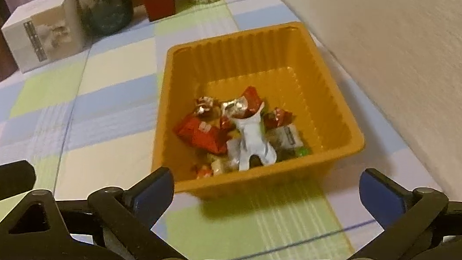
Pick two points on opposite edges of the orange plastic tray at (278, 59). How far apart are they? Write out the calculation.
Physical size ≈ 21.0 cm
Edges: (156, 130), (338, 89)
Apparent size = √((338 − 156)² + (130 − 89)²) = 187 px
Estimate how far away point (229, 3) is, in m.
0.733
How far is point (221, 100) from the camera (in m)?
0.471
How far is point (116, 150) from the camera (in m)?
0.423
